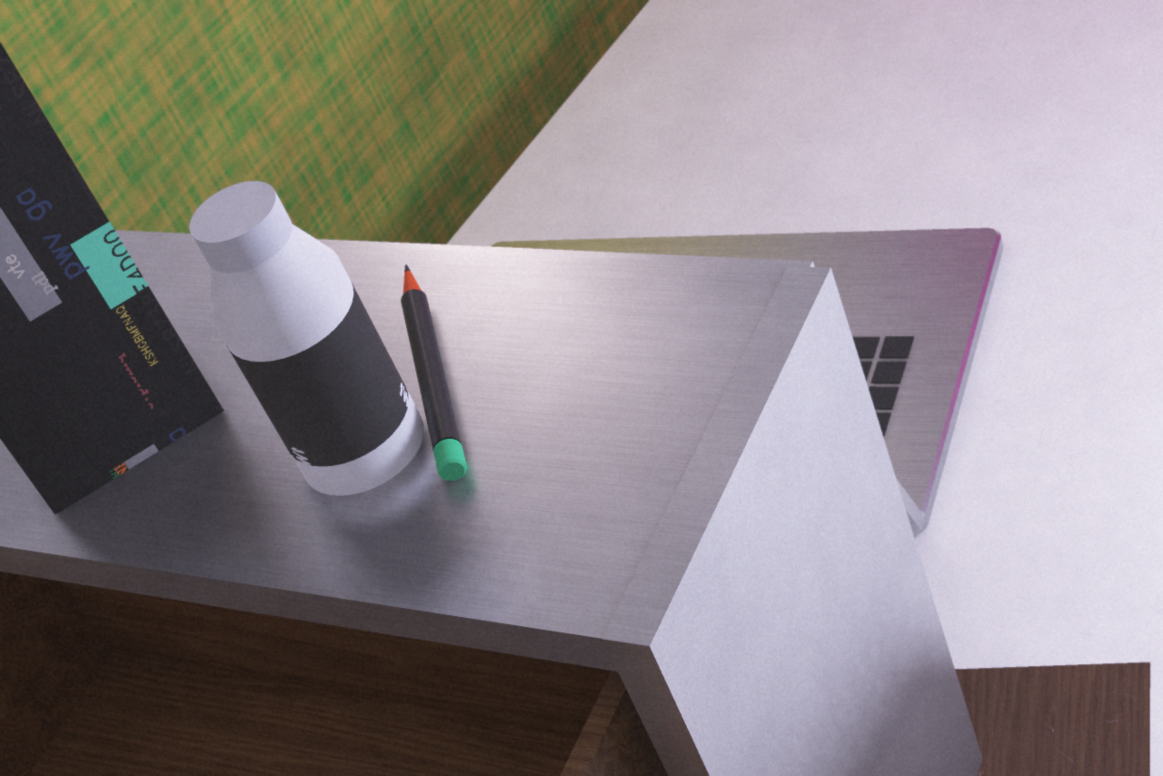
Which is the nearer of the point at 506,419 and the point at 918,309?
the point at 506,419

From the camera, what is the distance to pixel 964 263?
1112 millimetres

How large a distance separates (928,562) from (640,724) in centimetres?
35.6

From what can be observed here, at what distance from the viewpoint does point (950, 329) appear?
1.078 metres

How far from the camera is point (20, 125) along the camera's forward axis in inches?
26.07

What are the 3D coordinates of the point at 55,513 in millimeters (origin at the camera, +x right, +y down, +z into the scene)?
(-194, 46, 741)

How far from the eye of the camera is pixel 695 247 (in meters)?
1.198

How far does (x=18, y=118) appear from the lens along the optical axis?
26.01 inches

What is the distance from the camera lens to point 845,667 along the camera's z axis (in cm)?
74.3

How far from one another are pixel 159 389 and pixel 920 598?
12.23 inches

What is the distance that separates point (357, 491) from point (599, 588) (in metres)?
0.110

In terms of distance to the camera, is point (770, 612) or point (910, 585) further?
point (910, 585)

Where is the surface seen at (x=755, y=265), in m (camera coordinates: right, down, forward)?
(0.062, -0.044, 0.718)

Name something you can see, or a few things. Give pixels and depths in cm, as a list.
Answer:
- bottle (305, 343): 65.4 cm

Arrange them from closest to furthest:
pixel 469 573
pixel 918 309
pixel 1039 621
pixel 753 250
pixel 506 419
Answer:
1. pixel 469 573
2. pixel 506 419
3. pixel 1039 621
4. pixel 918 309
5. pixel 753 250

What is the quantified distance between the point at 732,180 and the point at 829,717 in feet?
1.898

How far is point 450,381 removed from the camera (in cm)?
72.6

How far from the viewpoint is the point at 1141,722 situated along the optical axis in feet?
2.884
